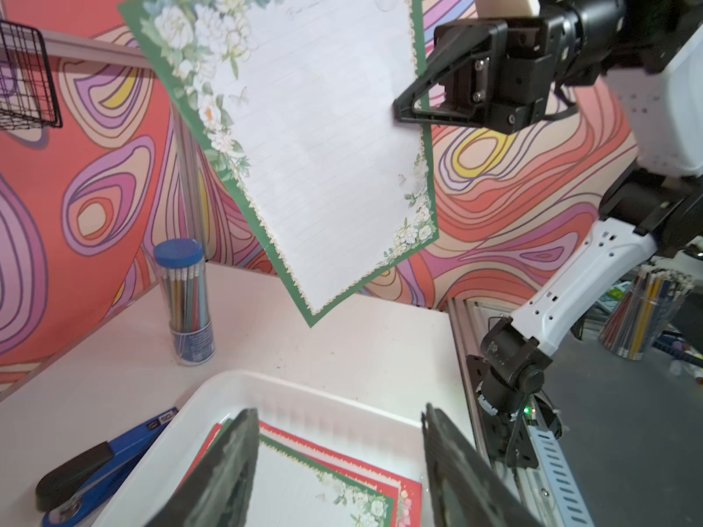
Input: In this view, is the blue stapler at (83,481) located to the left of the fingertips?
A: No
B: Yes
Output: B
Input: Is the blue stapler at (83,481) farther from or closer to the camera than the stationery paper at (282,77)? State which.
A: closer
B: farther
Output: B
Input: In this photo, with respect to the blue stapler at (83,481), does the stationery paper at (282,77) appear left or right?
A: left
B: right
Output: B
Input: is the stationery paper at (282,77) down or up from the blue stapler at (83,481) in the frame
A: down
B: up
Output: B
